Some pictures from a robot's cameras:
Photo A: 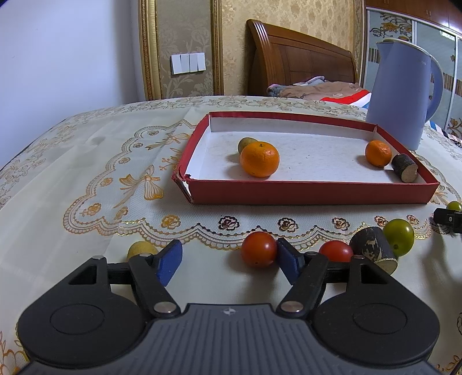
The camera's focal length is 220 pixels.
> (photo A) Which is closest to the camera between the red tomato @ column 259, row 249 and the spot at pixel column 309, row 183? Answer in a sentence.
Comparing how far the red tomato @ column 259, row 249 and the spot at pixel column 309, row 183 are from the camera, the nearer is the red tomato @ column 259, row 249.
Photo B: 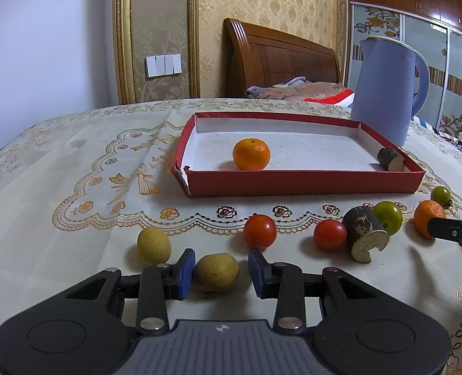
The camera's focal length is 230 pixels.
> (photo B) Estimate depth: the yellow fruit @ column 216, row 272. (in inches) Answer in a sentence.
The yellow fruit @ column 216, row 272 sits 5.2 inches from the camera.
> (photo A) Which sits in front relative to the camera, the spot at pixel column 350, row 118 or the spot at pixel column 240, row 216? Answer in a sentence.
Comparing how far the spot at pixel column 350, row 118 and the spot at pixel column 240, row 216 are from the camera, the nearer is the spot at pixel column 240, row 216.
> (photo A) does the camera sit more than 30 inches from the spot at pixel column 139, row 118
No
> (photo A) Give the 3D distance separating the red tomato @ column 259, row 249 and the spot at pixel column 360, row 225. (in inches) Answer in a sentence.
The direct distance between the red tomato @ column 259, row 249 and the spot at pixel column 360, row 225 works out to 4.7 inches.
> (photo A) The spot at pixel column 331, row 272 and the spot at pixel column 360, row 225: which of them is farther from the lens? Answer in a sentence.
Of the spot at pixel column 331, row 272 and the spot at pixel column 360, row 225, the camera is farther from the spot at pixel column 360, row 225.
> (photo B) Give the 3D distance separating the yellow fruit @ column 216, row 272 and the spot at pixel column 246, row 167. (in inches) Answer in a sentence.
The yellow fruit @ column 216, row 272 and the spot at pixel column 246, row 167 sit about 6.4 inches from each other.
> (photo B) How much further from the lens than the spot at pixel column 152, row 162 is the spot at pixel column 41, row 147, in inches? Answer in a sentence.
The depth offset of the spot at pixel column 41, row 147 relative to the spot at pixel column 152, row 162 is 3.3 inches.
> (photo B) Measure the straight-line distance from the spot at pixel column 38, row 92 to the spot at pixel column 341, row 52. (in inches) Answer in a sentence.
A string stretched from the spot at pixel column 38, row 92 to the spot at pixel column 341, row 52 would measure 126.8 inches.
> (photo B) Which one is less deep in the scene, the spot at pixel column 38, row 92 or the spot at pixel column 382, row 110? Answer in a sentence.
The spot at pixel column 38, row 92 and the spot at pixel column 382, row 110 differ in depth, and the closer of them is the spot at pixel column 382, row 110.
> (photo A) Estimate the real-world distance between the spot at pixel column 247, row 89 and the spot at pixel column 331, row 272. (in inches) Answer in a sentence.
From the spot at pixel column 247, row 89 to the spot at pixel column 331, row 272 it is 51.6 inches.
